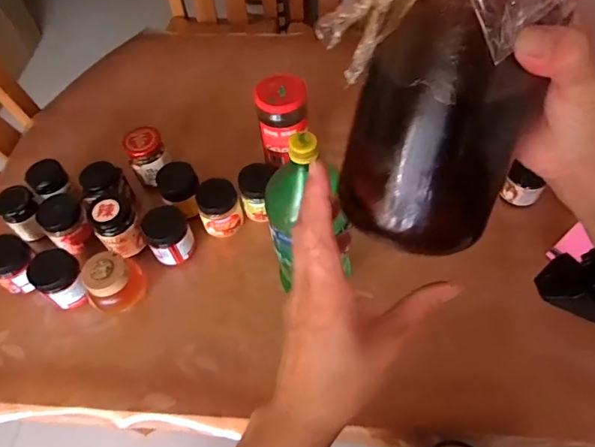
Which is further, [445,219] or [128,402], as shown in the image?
[128,402]

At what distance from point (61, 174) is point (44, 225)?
4.39 inches

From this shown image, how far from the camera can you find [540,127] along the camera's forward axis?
26.7 centimetres

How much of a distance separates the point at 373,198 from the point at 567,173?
0.401 ft

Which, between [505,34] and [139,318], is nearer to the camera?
[505,34]

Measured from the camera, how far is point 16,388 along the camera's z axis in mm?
655

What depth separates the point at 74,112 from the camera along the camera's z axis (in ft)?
3.255

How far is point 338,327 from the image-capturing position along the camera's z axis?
259 mm

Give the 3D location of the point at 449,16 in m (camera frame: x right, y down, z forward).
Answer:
(0.076, -0.103, 0.223)

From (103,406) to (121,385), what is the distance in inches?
1.31

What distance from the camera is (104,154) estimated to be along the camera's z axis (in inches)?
35.81

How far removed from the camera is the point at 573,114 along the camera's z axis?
0.238 m

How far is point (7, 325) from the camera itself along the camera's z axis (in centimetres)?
70.9

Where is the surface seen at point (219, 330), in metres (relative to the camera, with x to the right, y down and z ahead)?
(-0.116, 0.160, 0.694)

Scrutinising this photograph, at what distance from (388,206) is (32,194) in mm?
708

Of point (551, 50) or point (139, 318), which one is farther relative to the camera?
point (139, 318)

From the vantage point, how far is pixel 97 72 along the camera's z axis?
3.486 ft

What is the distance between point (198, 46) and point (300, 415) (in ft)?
3.159

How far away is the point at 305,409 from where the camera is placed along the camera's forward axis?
26.5 centimetres

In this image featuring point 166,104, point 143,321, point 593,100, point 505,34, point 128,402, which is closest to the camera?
point 505,34

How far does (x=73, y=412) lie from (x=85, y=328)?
4.67 inches

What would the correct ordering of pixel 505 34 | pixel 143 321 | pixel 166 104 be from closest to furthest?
pixel 505 34
pixel 143 321
pixel 166 104

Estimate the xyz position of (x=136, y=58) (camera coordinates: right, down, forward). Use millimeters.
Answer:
(-372, -383, 1054)
